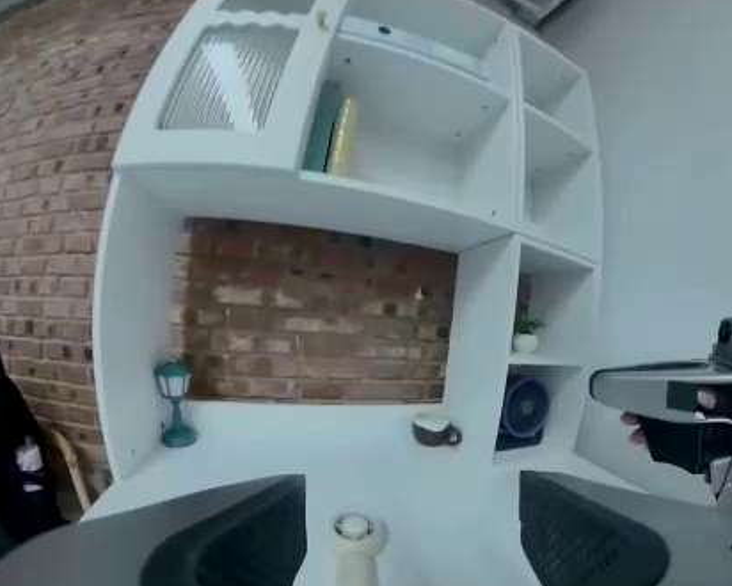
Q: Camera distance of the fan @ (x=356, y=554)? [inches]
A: 9.4
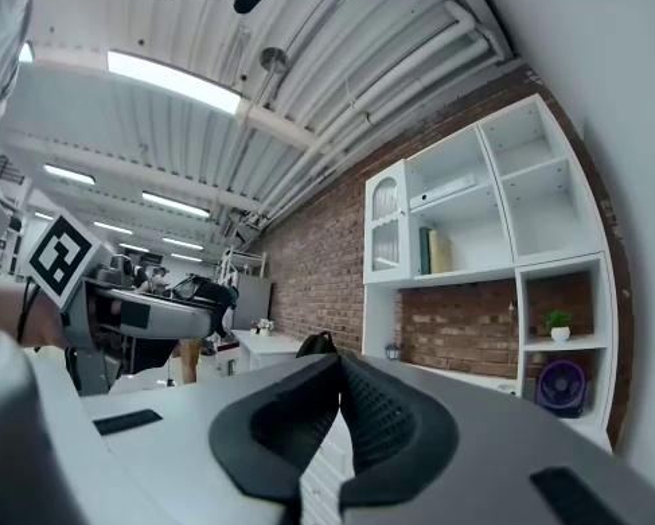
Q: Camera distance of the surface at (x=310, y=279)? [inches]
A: 90.6
